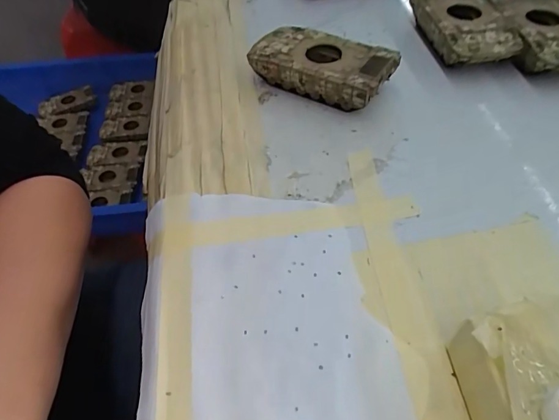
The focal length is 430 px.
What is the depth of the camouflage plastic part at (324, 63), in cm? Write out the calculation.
Edges: (250, 49), (382, 83)
Physical span ≈ 9.5 cm
Apparent span = √((382 − 250)² + (83 − 49)²) = 136 px
Distance from the camera = focal length × physical span ÷ apparent span = 430 × 9.5 ÷ 136 = 30.0 cm
